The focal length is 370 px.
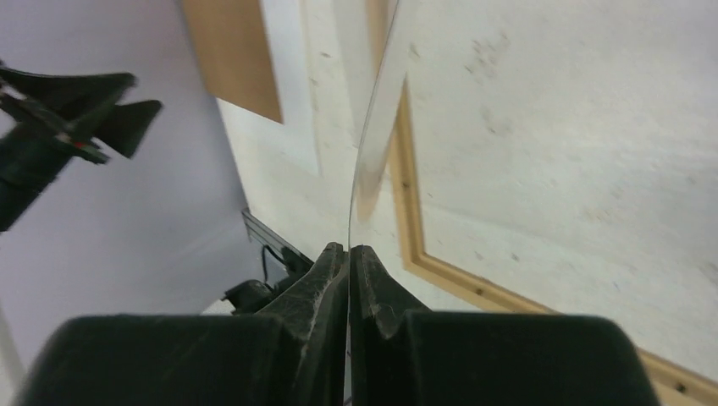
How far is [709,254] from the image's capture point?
0.195 metres

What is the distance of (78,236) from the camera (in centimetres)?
66.9

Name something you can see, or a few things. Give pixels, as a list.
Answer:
- clear pane (369, 161)

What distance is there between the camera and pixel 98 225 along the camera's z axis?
0.684 m

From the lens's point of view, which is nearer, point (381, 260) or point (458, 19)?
point (458, 19)

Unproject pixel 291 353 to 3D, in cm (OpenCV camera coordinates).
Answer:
(-0.8, 1.8, 4.4)

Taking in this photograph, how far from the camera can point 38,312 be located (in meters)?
0.666

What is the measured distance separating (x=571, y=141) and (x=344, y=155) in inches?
10.15

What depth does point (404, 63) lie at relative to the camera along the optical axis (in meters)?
0.310

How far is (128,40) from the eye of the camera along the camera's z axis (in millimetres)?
625

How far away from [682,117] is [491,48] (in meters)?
0.114

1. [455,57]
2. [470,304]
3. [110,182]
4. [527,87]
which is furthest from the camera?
[110,182]

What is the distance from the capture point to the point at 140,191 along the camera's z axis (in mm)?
713

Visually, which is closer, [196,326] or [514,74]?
[196,326]

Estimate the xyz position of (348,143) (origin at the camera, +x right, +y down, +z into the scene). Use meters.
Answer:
(-0.009, -0.067, 0.419)

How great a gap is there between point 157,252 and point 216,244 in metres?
0.125

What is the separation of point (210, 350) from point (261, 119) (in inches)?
23.13

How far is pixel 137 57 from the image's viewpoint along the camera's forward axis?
0.640 meters
